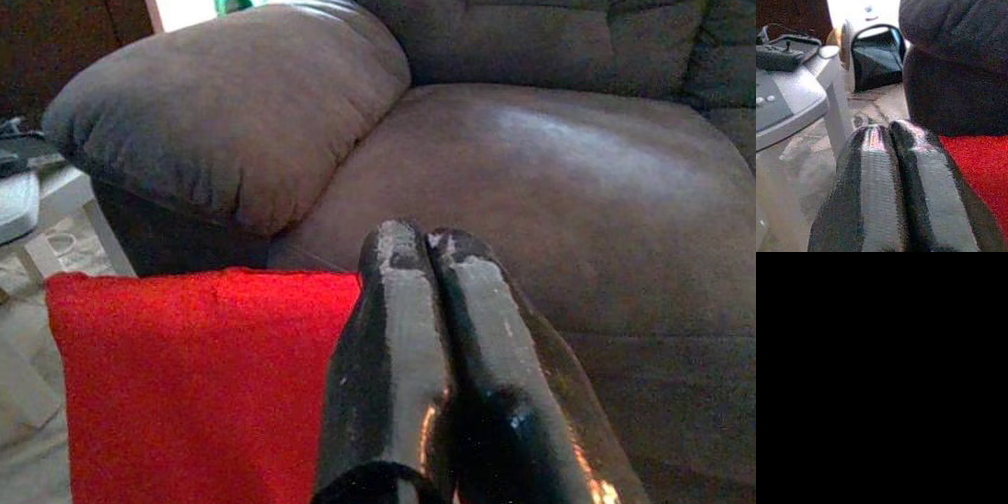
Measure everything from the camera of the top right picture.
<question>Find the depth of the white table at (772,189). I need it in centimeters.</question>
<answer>Its depth is about 62.2 centimeters.</answer>
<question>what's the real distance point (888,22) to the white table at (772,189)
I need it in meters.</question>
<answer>~0.634 meters</answer>
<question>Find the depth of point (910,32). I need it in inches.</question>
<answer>About 17.1 inches.</answer>
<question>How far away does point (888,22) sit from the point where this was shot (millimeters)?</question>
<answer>About 1063 millimeters from the camera.</answer>
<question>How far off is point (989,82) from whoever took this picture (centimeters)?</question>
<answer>It's about 45.2 centimeters away.</answer>
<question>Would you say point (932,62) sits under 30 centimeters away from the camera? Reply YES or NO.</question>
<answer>NO</answer>
